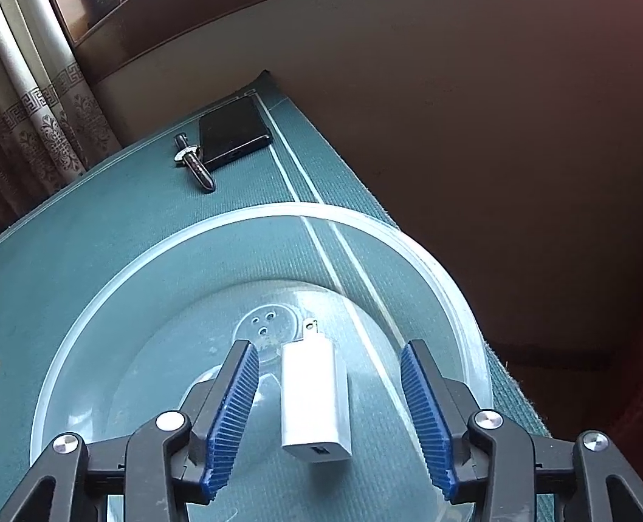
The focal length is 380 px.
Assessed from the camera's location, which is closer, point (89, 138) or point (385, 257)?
point (385, 257)

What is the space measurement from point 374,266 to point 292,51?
40.9cm

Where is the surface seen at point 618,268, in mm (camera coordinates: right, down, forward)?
(492, 16, 477)

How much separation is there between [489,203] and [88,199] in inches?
22.43

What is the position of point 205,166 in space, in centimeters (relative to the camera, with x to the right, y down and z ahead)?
(-11.3, -9.2, 34.3)

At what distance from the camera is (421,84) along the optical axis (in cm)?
43.0

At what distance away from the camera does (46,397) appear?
16.0 centimetres

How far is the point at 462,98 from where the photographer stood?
0.42 meters

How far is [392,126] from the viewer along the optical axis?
492mm

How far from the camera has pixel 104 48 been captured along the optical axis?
0.56 meters

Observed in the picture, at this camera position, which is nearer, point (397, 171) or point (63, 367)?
point (63, 367)

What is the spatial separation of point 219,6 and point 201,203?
34.9cm

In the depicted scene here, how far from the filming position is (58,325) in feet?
0.85

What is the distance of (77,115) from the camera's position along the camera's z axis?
0.65 meters

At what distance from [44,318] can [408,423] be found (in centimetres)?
32.2

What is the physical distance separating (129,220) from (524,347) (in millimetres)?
765

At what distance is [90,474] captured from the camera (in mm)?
63

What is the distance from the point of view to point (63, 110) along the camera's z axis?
2.064 ft

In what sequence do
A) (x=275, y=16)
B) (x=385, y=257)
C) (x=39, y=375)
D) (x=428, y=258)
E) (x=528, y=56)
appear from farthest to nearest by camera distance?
(x=275, y=16)
(x=528, y=56)
(x=39, y=375)
(x=385, y=257)
(x=428, y=258)

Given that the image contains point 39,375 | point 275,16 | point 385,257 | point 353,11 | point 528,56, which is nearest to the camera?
point 385,257

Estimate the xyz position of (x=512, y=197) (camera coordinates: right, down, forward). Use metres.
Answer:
(0.277, -0.091, 0.488)

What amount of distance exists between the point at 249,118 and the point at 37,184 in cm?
74.5

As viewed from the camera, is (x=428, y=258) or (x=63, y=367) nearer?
(x=428, y=258)
